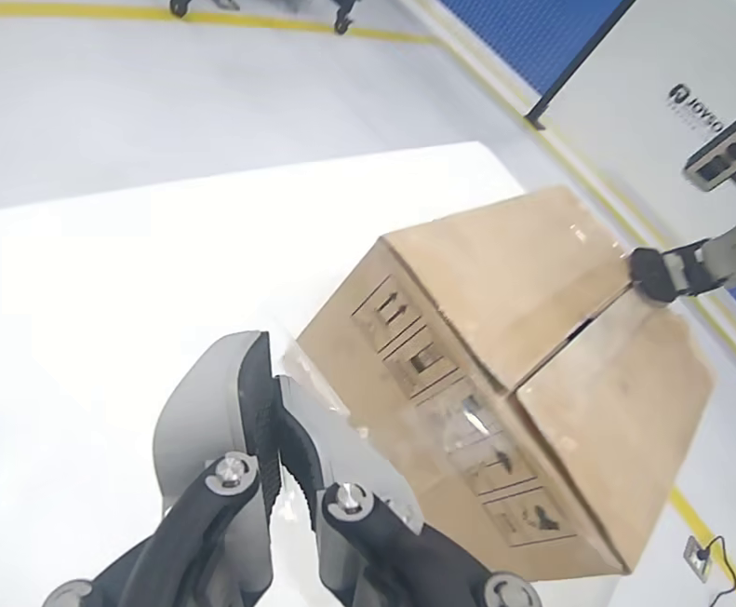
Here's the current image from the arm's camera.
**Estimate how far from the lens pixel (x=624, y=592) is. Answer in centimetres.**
126 cm

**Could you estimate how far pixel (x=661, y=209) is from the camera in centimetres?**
290 cm

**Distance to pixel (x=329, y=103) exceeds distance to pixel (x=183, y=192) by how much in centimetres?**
158 cm

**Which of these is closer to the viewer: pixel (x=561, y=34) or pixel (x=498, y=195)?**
pixel (x=498, y=195)

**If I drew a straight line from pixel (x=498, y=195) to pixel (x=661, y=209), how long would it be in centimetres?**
258 cm

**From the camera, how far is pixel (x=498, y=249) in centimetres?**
35 cm

